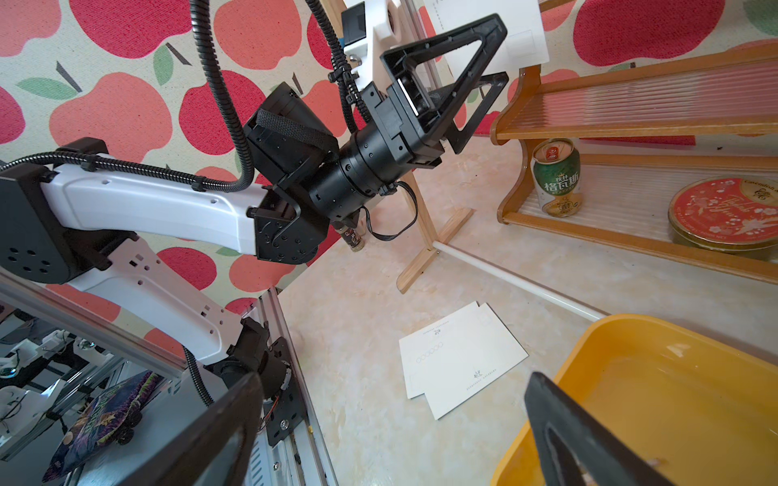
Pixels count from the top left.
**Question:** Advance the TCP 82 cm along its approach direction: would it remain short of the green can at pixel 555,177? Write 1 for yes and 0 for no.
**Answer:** 0

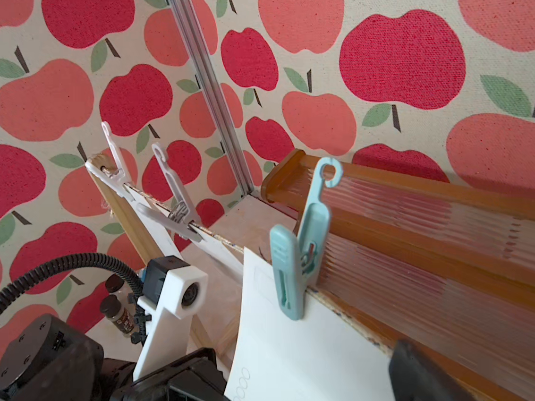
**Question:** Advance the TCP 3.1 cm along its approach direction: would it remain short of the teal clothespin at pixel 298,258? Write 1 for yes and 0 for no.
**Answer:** 1

